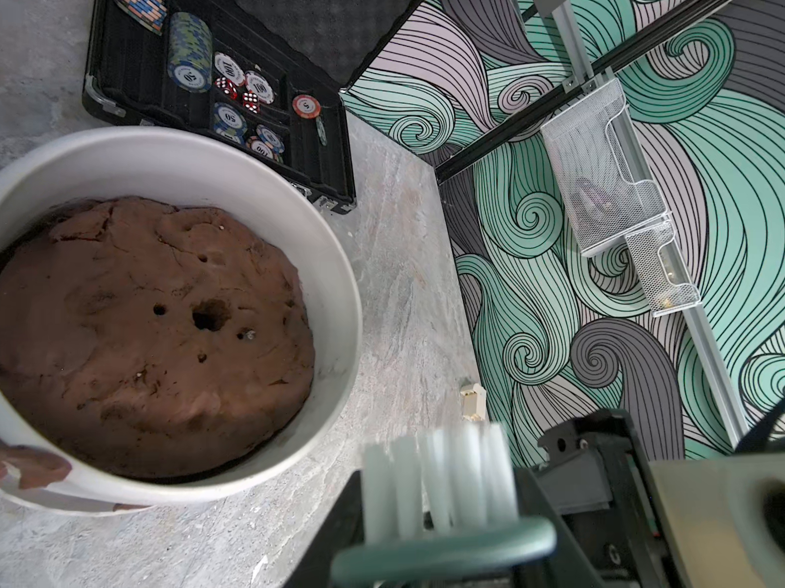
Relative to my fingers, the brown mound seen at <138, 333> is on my left.
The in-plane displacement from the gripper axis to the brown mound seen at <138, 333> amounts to 7 inches left and 1 inch down.
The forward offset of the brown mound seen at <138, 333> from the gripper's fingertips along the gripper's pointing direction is 4 inches.
